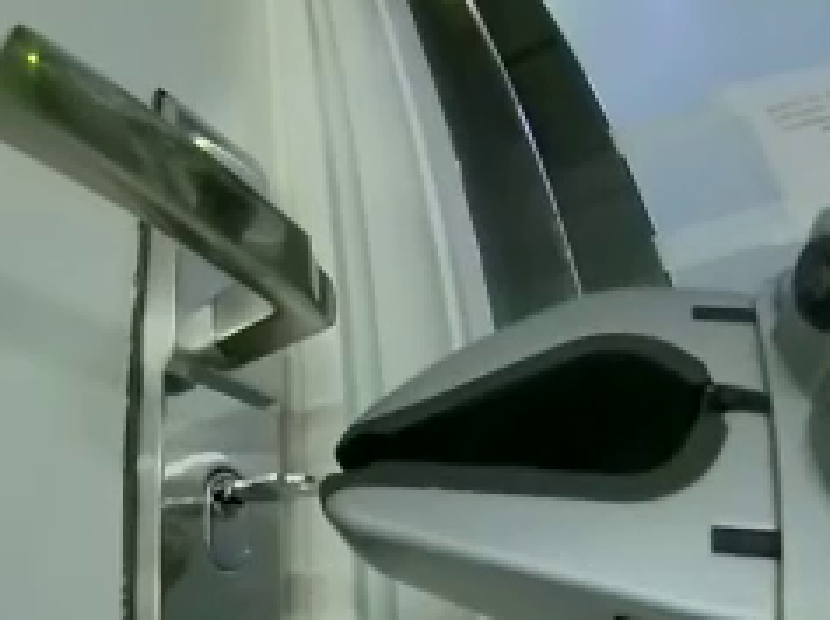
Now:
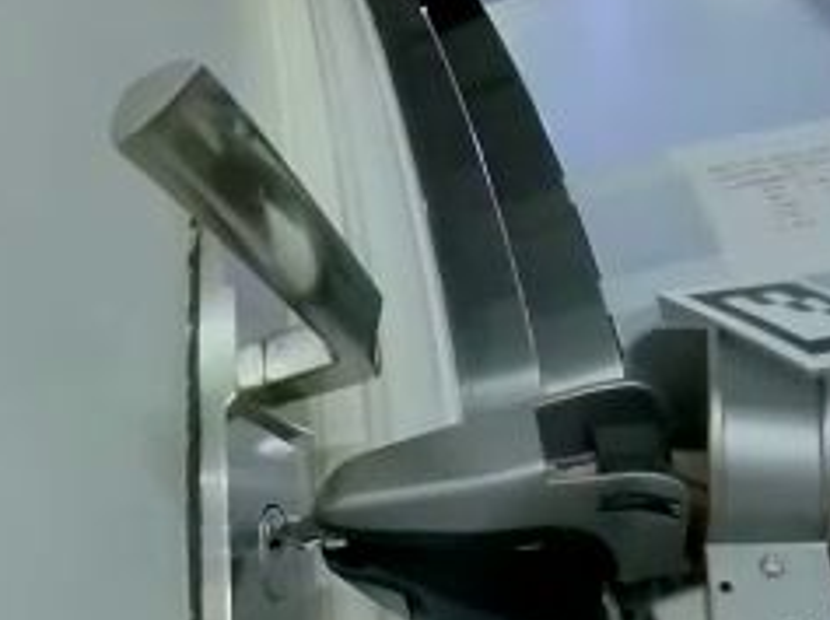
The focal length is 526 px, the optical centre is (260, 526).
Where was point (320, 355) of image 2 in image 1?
[262, 308]
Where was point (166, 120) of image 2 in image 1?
out of view
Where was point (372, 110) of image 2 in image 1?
[377, 71]
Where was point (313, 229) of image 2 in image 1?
[203, 176]
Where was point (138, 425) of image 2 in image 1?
[69, 394]
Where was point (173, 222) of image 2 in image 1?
hidden
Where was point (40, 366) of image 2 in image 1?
out of view
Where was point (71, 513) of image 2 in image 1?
out of view
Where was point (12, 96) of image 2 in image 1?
out of view
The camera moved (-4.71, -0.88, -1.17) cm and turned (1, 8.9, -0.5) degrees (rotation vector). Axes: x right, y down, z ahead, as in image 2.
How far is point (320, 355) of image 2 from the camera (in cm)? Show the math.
Same point in image 1: (262, 308)
Lens distortion: too large to triangulate
Depth by eye: about 18.4 cm
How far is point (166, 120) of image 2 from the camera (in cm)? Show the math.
Same point in image 1: out of view, so can't triangulate
Depth by eye: about 8.6 cm
